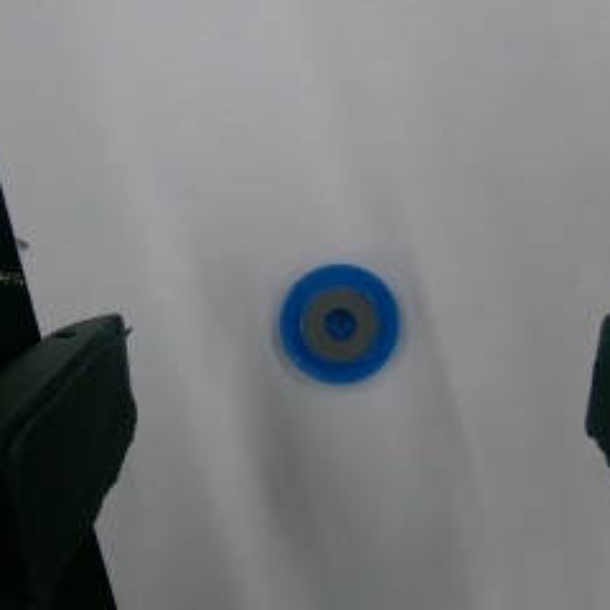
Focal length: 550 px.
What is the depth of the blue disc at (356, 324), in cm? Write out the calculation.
Actual span ≈ 3.0 cm
Edge pixels: (280, 324), (400, 324)
Span in pixels = 400 − 280 = 120 px
Distance = focal length × actual span ÷ span in pixels = 550 × 3.0 ÷ 120 = 13.8 cm
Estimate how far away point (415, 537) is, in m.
0.144
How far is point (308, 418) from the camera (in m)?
0.143
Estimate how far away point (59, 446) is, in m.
0.071
